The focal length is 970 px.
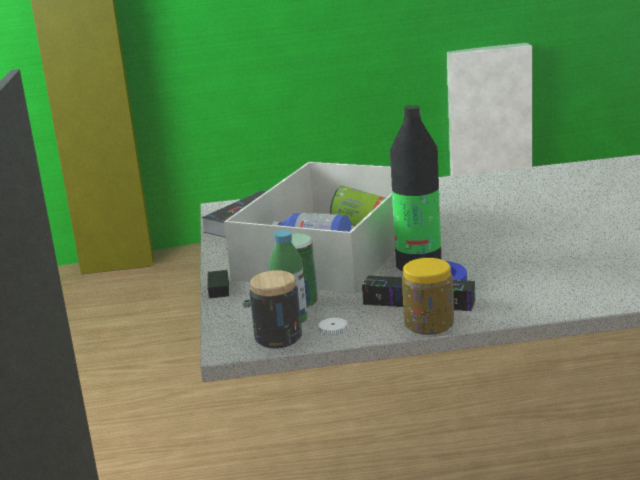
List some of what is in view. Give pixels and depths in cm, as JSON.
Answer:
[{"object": "bottle", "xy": [415, 191], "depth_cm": 177.2}]

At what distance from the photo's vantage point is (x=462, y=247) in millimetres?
1934

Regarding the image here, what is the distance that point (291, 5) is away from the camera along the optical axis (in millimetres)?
4236

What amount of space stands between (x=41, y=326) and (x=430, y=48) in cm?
283.3

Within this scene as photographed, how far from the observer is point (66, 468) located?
217.2 cm

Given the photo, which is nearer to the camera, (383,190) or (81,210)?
(383,190)

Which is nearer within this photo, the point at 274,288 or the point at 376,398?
the point at 274,288

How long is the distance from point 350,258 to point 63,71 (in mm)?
2547

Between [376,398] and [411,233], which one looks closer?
[411,233]

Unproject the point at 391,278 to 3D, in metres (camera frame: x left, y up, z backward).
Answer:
(-0.127, -0.068, -1.725)

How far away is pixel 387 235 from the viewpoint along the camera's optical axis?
1.90 meters

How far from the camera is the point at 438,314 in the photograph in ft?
5.18

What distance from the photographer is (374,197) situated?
1.96 metres

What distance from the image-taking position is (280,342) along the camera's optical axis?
158.5cm

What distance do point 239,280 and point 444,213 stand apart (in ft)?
1.69

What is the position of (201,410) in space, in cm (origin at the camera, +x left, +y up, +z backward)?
(38.0, -54.6, -310.9)

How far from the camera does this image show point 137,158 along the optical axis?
4.12 metres

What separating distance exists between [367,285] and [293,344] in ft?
0.62
